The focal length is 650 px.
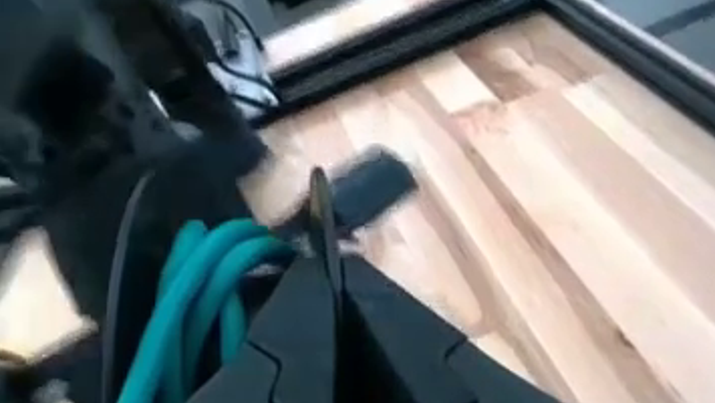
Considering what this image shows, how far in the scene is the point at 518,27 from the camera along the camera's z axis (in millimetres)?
673

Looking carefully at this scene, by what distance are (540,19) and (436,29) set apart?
0.101 m

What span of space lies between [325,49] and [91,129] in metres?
0.548

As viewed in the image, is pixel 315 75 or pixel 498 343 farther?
pixel 315 75

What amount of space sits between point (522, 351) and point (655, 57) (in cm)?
29.3

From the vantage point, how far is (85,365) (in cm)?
19.0

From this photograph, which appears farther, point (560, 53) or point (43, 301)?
point (560, 53)

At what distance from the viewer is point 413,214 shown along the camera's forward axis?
1.720 ft

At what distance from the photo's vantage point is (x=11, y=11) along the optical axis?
14.8cm

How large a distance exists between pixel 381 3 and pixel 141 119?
0.613 meters

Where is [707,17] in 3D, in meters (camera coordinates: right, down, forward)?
(0.948, -0.507, 1.904)

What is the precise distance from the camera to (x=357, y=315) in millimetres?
83

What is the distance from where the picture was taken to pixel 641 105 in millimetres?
542

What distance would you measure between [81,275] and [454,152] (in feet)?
1.345

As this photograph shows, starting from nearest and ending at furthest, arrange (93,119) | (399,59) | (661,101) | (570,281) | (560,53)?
1. (93,119)
2. (570,281)
3. (661,101)
4. (560,53)
5. (399,59)

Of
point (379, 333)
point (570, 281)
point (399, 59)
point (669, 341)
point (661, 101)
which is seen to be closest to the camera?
point (379, 333)

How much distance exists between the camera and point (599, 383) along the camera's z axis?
0.388 m

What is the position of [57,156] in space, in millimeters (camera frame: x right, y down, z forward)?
(-93, -14, 191)

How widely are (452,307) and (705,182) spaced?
19.0cm

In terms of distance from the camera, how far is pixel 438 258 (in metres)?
0.483

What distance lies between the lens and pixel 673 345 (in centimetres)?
39.3

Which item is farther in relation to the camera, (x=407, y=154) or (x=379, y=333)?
(x=407, y=154)

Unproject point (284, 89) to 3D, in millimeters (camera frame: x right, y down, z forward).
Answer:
(-78, -118, 681)
